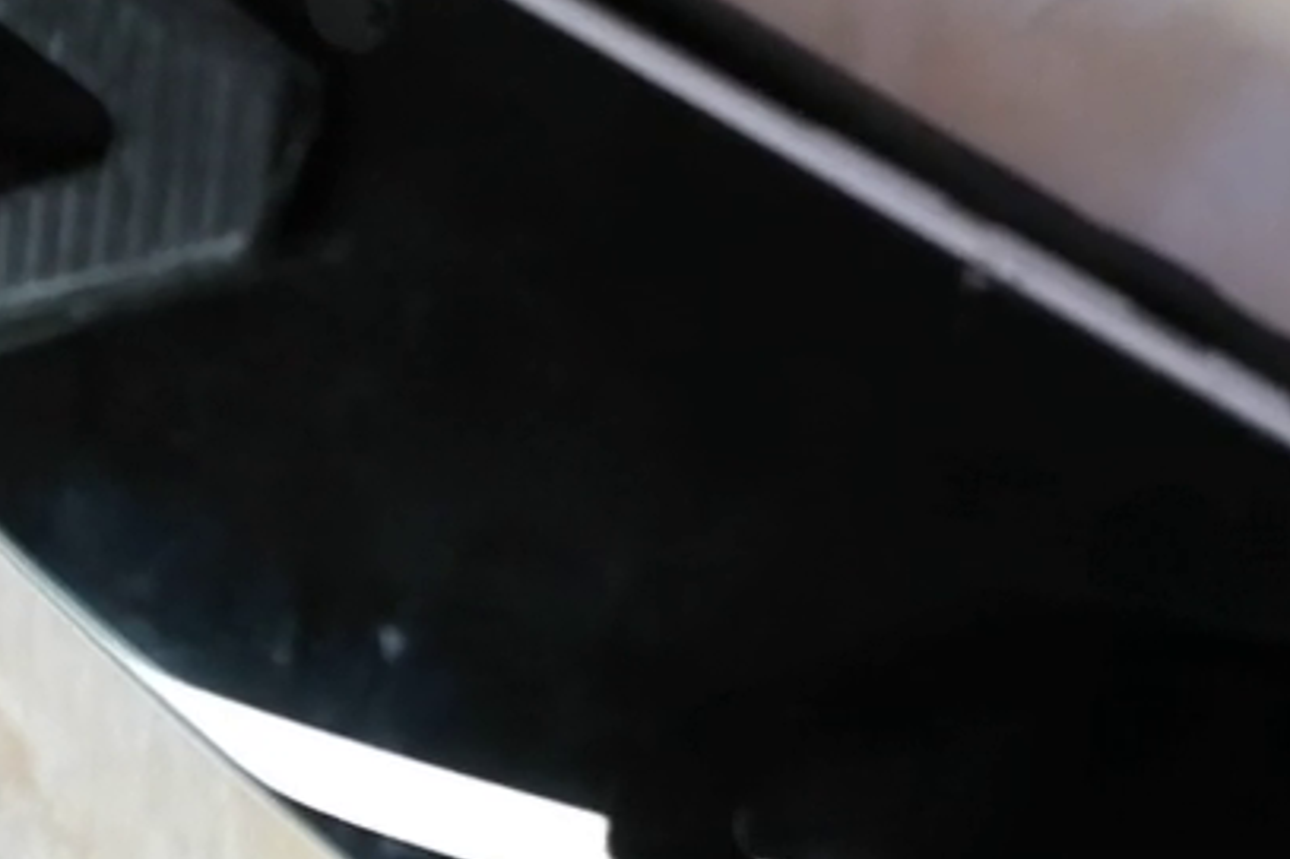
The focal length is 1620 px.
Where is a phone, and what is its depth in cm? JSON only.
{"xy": [679, 451], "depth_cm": 10.9}
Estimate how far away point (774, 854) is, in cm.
10.7
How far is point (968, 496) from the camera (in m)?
0.101
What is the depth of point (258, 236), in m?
0.117
